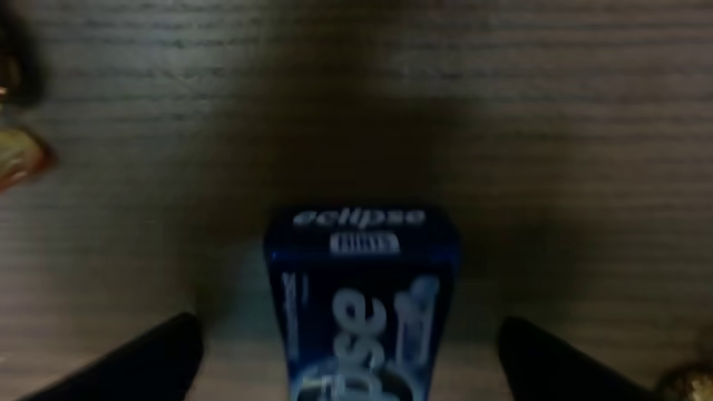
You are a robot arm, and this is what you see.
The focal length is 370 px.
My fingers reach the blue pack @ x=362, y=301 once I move 0.002 m right, 0.026 m up and 0.022 m back.
